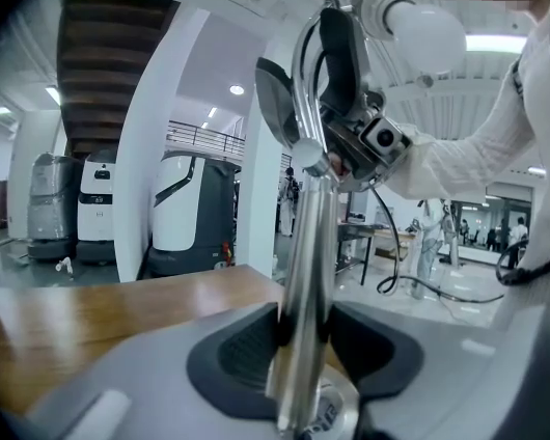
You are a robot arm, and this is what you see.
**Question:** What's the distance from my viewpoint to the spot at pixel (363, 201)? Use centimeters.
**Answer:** 526.5 cm.

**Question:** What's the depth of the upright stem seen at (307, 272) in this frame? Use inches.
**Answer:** 3.0 in.

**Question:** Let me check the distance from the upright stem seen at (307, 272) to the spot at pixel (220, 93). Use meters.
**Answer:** 6.841 m.

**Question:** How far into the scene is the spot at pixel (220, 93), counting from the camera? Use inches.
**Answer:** 186.8 in.

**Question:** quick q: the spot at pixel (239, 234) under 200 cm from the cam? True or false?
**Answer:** True.

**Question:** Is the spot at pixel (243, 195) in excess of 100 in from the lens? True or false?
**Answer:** False.

